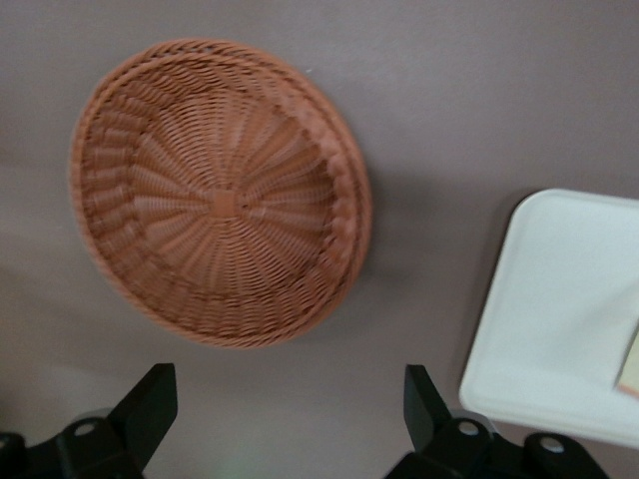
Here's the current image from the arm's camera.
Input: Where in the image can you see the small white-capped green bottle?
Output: not in this picture
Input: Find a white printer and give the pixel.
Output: white printer not found
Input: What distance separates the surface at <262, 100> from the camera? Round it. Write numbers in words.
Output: thirty-six centimetres
